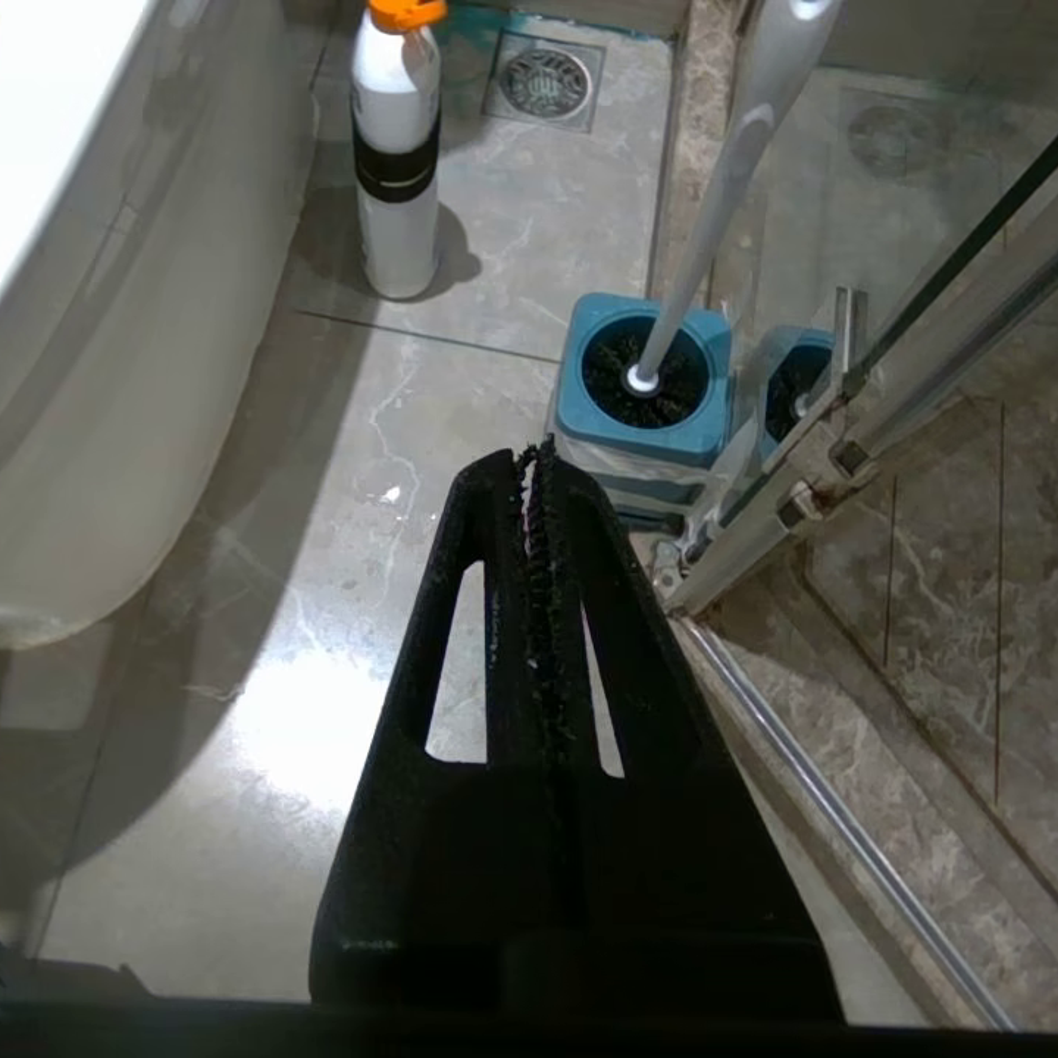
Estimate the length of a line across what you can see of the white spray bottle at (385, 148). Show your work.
Real size ≈ 5.7 cm
Opposite edges: (353, 147), (438, 150)
Apparent size = √((438 - 353)² + (150 - 147)²) = 85 px
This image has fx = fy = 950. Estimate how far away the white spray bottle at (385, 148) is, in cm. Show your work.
Depth = focal length · real size / apparent size = 950 · 5.7 / 85 = 63.7 cm
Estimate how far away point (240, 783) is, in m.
0.67
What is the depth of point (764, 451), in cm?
48.2
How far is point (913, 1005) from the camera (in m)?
0.61
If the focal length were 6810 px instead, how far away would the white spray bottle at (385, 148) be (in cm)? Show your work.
Depth = focal length · real size / apparent size = 6810 · 5.7 / 85 = 456.7 cm
